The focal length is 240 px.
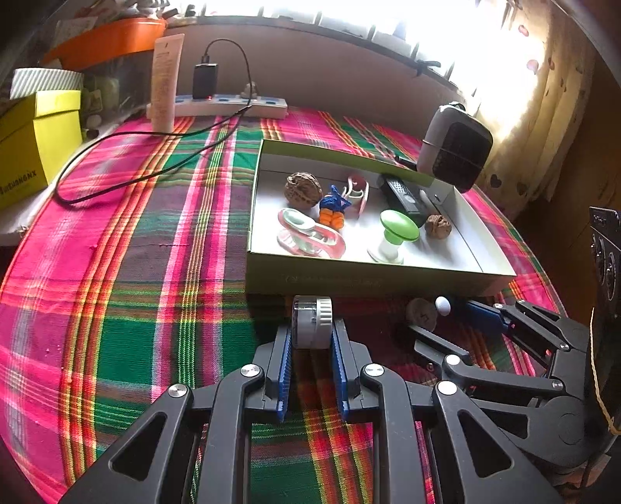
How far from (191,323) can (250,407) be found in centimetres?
7.0

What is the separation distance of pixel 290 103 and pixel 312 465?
25.40 inches

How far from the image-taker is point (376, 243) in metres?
0.19

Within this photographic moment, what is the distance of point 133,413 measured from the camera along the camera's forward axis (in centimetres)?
7.6

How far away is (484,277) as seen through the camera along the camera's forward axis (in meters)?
0.16

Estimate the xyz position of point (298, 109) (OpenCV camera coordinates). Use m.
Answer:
(-0.025, -0.335, 0.441)

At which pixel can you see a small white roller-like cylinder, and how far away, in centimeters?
(313, 322), 10.6 centimeters

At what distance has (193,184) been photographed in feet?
0.63

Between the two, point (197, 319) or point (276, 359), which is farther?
point (197, 319)

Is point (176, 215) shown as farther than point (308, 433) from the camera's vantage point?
Yes

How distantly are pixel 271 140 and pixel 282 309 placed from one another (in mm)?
157

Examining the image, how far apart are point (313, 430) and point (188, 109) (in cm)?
44.9

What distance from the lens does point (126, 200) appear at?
0.525 ft

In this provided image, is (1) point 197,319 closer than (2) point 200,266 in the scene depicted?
Yes

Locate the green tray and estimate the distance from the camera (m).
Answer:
(365, 279), 0.135 m

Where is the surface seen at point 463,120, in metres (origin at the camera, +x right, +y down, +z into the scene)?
(0.220, -0.205, 0.246)

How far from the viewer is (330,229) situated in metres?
0.15

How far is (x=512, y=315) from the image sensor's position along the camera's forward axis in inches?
4.55

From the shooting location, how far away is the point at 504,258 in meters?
0.18
